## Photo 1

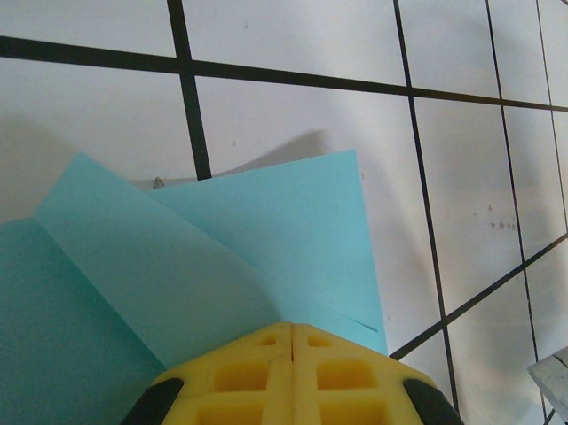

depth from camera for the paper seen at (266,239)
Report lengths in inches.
around 3.7 inches
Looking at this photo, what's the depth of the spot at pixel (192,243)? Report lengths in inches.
around 3.2 inches
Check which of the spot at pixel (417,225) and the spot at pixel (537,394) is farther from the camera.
the spot at pixel (537,394)
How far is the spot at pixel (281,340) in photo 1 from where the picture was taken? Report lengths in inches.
around 3.2 inches
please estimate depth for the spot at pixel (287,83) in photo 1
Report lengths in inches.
around 4.2 inches
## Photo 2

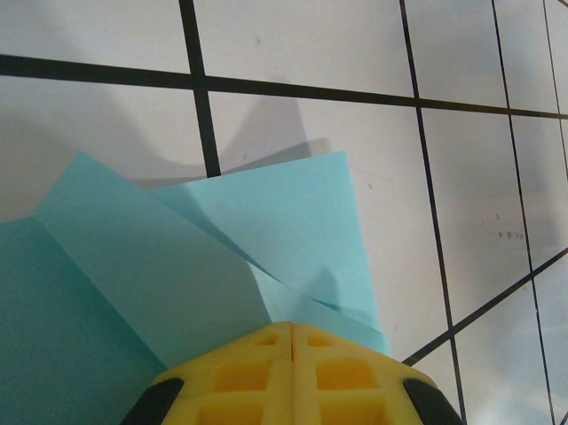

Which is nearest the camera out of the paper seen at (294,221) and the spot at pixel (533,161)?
the paper seen at (294,221)
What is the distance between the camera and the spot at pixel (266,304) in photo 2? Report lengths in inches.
around 3.6 inches
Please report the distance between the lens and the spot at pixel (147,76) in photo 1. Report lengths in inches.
around 3.1 inches
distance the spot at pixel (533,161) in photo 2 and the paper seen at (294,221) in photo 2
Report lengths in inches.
around 8.1 inches
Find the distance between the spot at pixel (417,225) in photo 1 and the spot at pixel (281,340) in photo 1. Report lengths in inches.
around 3.4 inches
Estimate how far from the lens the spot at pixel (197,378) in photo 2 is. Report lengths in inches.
around 2.6 inches
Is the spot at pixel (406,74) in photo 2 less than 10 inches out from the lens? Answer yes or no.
yes
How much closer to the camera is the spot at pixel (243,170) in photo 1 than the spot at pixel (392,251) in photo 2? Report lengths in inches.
1.4 inches
